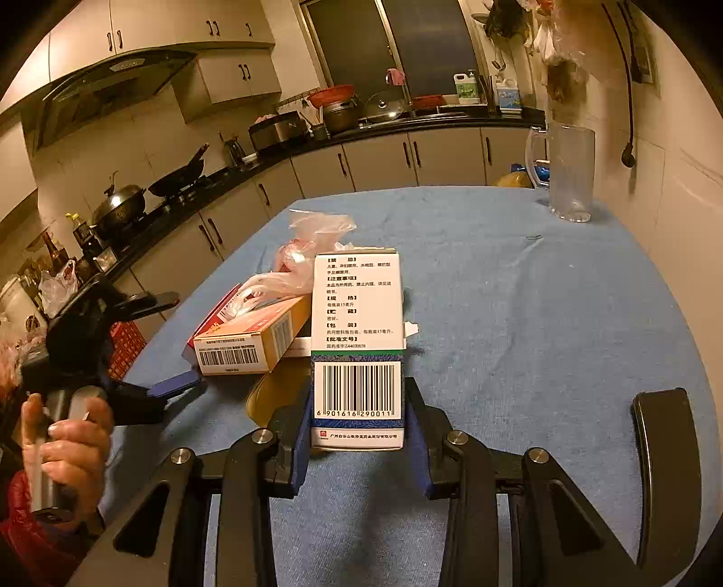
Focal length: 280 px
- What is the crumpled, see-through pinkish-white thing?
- It is a crumpled plastic bag.
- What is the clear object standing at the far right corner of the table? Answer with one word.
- Mug
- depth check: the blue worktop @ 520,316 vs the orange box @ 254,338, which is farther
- The blue worktop.
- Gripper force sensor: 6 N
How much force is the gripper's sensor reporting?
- 6 N
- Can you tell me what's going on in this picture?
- In a kitchen, a gripper holds up a small white carton with a barcode over a blue-covered table, with other boxes and a plastic bag behind it and a hand holding another device at the left.
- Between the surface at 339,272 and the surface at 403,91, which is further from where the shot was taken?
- The surface at 403,91.
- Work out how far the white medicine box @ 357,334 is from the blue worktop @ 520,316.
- 19.0 centimetres.
